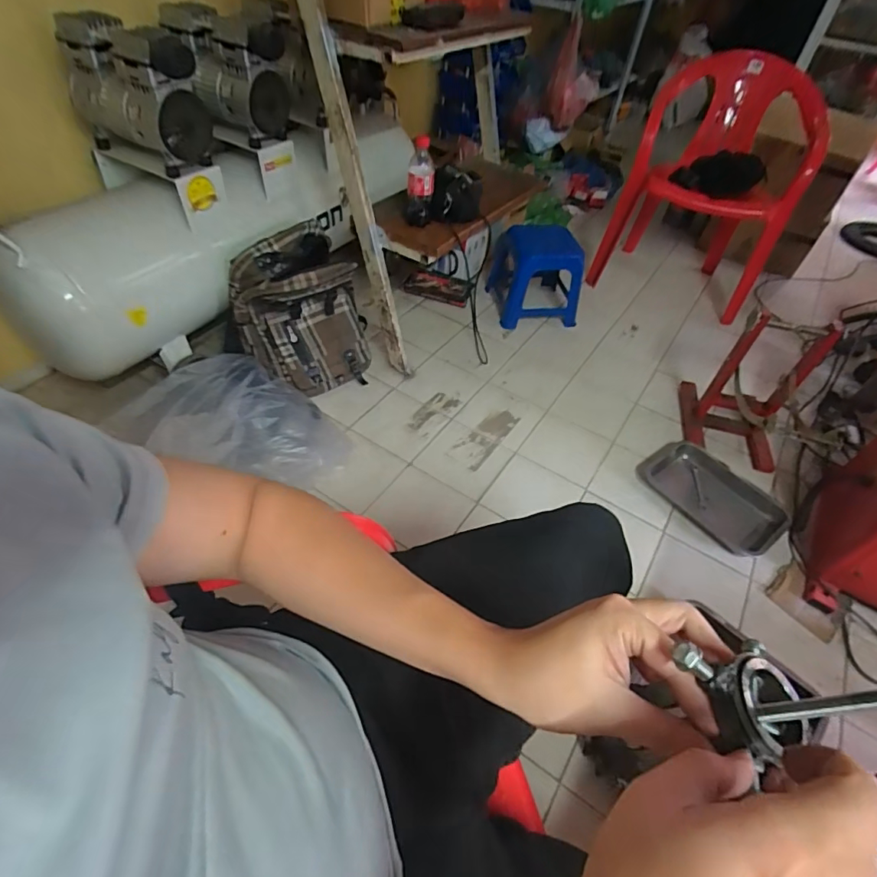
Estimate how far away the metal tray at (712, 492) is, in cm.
121.8
